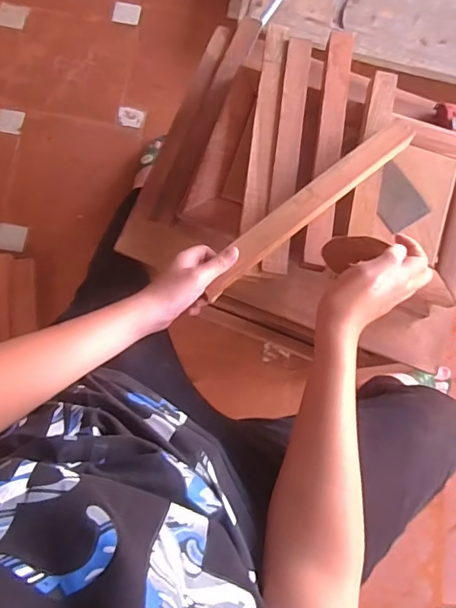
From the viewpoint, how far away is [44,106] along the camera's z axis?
1245mm

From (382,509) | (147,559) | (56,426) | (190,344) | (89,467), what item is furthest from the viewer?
(190,344)

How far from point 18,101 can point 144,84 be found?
1.078 feet

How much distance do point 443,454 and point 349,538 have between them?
0.222 m

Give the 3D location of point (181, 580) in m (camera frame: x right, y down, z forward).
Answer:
(-0.029, 0.165, 0.306)

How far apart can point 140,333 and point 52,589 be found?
0.287 meters

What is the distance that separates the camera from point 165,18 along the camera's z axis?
1.328 m

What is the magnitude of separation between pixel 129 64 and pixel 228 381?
86.4 centimetres

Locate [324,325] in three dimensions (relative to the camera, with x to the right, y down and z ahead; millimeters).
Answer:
(98, 21, 514)

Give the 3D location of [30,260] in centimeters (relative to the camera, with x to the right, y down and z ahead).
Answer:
(-46.2, -10.1, 114.4)

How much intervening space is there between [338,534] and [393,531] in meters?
0.158

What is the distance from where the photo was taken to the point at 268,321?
1.117 metres

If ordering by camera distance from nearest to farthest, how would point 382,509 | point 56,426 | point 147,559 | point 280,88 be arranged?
point 147,559, point 56,426, point 382,509, point 280,88

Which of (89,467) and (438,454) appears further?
(438,454)

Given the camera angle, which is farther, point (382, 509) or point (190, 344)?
point (190, 344)

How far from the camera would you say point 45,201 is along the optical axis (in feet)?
3.913

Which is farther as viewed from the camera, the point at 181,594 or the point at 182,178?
the point at 182,178

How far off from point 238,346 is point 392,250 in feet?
2.260

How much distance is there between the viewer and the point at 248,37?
768 millimetres

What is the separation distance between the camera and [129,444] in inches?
15.07

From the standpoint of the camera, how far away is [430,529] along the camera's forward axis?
113.7cm

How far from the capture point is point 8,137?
4.075ft

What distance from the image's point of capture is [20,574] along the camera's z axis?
266 millimetres
